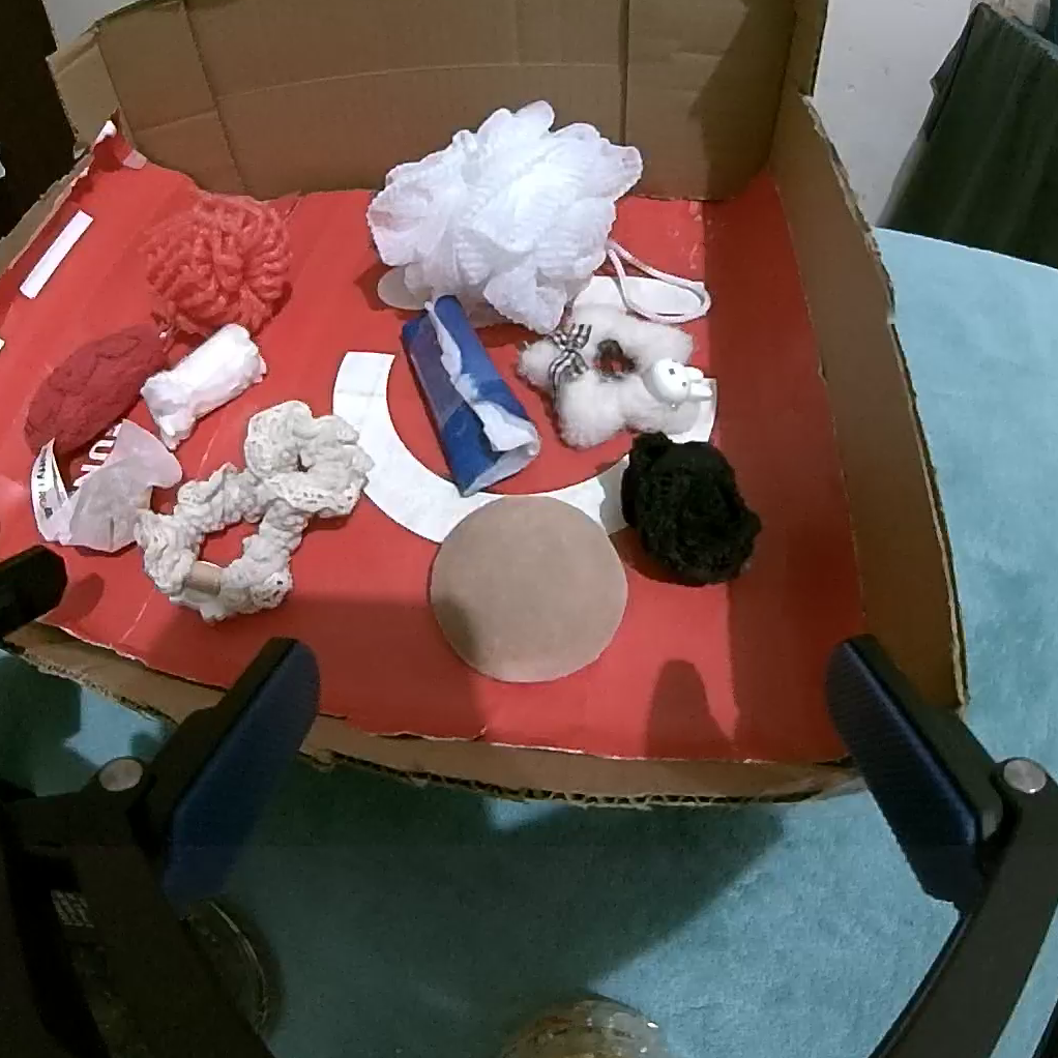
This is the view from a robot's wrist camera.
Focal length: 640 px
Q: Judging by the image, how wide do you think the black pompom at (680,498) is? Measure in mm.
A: approx. 30 mm
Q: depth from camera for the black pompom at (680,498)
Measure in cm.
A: approx. 16 cm
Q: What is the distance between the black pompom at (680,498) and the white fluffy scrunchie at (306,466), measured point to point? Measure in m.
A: approx. 0.10 m
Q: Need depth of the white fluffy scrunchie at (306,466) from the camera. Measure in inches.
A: approx. 7 in
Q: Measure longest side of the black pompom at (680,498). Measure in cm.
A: approx. 5 cm
